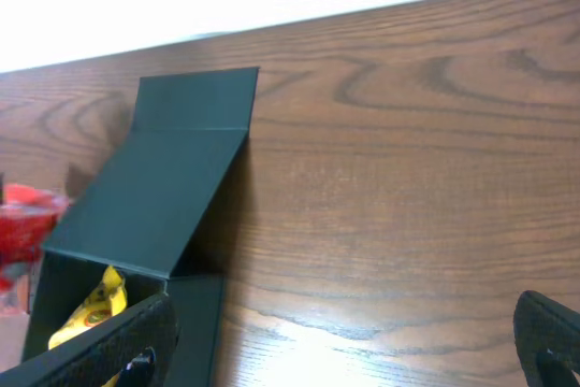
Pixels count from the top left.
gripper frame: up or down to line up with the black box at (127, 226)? It's down.
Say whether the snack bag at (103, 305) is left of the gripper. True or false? true
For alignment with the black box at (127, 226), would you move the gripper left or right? Should be left.
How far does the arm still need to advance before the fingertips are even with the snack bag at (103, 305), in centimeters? Something like 23.9cm.
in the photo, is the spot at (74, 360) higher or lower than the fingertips In the photo, the spot at (74, 360) appears lower than the fingertips.
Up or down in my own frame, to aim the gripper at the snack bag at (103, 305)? You'd move down.
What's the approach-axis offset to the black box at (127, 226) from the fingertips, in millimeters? The black box at (127, 226): 247mm.
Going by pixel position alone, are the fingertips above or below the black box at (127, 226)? In the image, the fingertips are below the black box at (127, 226).
